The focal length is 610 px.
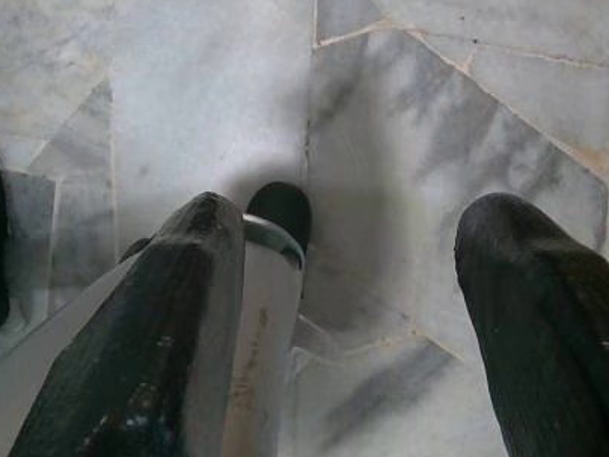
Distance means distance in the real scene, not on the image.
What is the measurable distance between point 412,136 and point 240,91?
18.4 cm

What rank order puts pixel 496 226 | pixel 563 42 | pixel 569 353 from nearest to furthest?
pixel 569 353 < pixel 496 226 < pixel 563 42

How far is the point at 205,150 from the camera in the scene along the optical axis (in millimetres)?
638

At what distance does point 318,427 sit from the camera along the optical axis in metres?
0.671

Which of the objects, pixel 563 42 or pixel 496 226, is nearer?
pixel 496 226

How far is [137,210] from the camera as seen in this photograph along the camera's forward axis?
2.124ft

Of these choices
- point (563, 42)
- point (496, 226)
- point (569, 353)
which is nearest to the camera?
point (569, 353)

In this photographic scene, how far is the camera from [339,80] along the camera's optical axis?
24.75 inches

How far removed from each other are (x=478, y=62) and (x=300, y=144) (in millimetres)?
201

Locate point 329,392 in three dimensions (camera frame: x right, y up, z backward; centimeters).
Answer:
(2.6, -17.3, -66.6)

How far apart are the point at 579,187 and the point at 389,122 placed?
0.209 metres

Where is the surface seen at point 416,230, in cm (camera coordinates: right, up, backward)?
(11.7, -0.1, -64.7)

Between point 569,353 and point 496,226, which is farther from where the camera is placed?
point 496,226

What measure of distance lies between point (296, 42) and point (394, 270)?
25.8cm

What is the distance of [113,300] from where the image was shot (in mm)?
71

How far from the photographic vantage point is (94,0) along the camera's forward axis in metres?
0.620

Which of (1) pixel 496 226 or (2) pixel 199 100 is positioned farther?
(2) pixel 199 100

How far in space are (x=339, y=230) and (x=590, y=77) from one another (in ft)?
0.988

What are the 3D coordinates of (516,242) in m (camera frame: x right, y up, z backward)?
(0.028, -0.002, -0.083)

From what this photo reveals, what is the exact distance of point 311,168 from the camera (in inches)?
25.21

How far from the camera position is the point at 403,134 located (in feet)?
2.083

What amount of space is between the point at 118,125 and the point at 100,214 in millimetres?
96

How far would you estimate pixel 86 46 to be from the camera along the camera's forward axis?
626 mm
